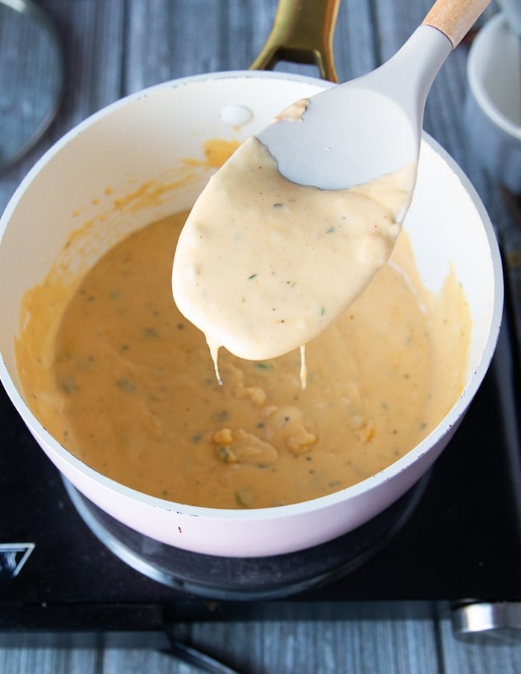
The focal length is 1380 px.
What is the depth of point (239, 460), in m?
0.666
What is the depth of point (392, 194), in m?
0.613
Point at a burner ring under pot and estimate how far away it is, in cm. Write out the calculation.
Location: (248, 567)
Edges: (117, 556), (400, 529)
Size in pixels = √((400 - 117)² + (556 - 529)²) = 284 px
Real size ≈ 13.5 cm
Distance from the camera = focal length · real size / size in pixels = 1380 · 13.5 / 284 = 65.6 cm
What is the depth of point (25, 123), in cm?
86.3
